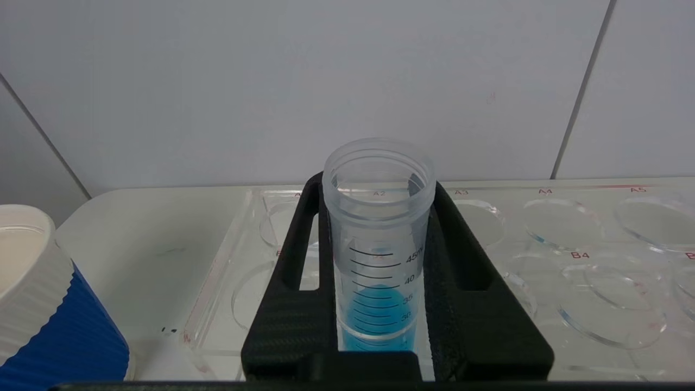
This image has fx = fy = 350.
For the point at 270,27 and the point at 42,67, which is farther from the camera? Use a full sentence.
For the point at 270,27 versus the point at 42,67, the deeper object is the point at 42,67.

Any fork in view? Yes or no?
no

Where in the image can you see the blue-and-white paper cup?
38,304

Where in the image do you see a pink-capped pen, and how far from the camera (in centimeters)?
This image doesn't seem to have a pink-capped pen in it.

